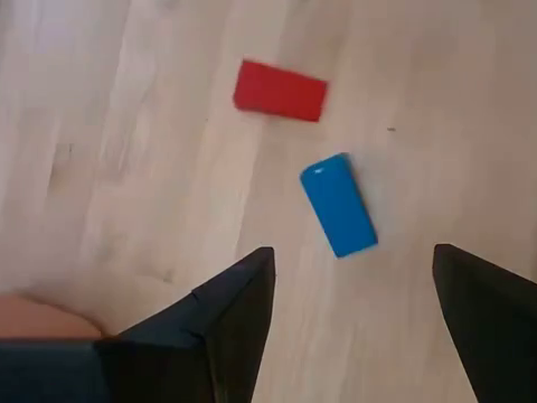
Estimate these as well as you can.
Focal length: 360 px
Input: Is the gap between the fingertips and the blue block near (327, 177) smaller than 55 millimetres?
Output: no
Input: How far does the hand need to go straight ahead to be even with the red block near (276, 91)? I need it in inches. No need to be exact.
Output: Looks like 6 inches.
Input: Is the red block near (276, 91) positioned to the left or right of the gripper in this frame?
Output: Left, that's it.
